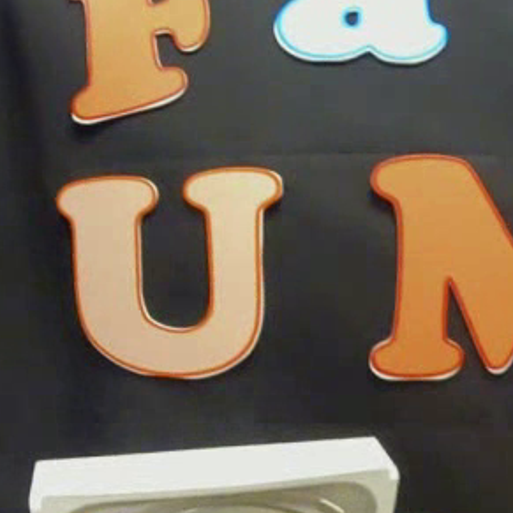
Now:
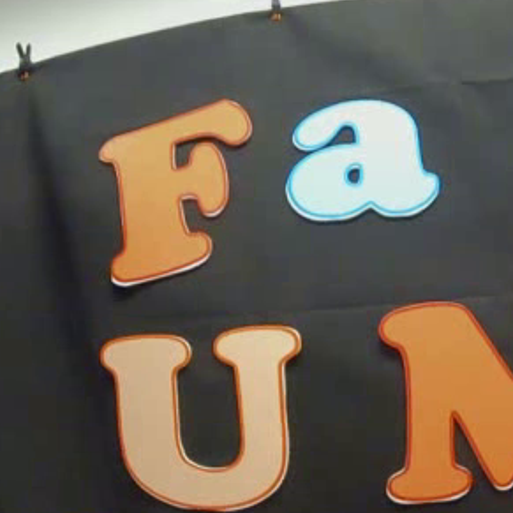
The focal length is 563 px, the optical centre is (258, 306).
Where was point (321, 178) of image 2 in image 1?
[315, 19]
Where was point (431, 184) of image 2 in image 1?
[437, 34]
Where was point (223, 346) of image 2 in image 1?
[194, 189]
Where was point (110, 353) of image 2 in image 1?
[67, 197]
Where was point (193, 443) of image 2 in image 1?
[156, 299]
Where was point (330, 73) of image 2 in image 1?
out of view
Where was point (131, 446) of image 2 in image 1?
[87, 302]
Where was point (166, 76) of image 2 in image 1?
out of view
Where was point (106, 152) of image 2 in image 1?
out of view
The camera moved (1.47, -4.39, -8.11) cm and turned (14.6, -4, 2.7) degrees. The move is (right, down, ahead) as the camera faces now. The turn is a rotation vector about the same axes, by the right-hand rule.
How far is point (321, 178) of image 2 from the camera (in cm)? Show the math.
Same point in image 1: (315, 19)
Lens distortion: too large to triangulate
Estimated depth: about 86.7 cm
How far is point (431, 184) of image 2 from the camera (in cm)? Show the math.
Same point in image 1: (437, 34)
Lens distortion: too large to triangulate
Estimated depth: about 80.3 cm
